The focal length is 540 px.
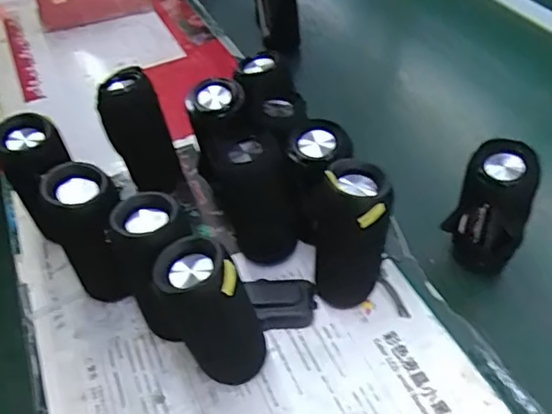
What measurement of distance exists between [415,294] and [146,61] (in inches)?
25.58

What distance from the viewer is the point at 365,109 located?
141.6 centimetres

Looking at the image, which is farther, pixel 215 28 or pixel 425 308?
pixel 215 28

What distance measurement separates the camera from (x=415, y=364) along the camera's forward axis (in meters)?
0.503

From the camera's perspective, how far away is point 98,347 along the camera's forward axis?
1.786ft

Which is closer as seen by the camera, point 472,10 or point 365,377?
point 365,377

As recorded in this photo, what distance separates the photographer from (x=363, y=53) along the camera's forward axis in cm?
124.0

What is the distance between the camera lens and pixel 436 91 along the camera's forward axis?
1.334m

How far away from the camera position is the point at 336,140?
1.646 ft

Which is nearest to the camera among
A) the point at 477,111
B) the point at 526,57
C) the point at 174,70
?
the point at 174,70

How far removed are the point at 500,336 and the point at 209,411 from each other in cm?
73.6

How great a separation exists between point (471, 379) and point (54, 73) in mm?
870

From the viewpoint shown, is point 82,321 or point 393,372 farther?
point 82,321

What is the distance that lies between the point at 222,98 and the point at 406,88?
2.911ft

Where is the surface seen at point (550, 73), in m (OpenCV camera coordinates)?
(0.592, -0.289, 1.139)

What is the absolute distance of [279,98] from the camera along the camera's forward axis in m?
0.574

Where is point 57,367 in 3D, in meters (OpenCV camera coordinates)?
(-0.215, 0.158, 0.535)

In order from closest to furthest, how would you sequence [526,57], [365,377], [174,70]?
[365,377] → [174,70] → [526,57]

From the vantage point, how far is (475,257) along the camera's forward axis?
55.9cm

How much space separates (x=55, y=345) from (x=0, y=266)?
117.8 cm

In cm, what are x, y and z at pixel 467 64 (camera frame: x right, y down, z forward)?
(44.3, -33.1, 122.9)

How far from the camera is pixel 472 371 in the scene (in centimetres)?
48.9

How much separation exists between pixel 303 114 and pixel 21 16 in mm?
820
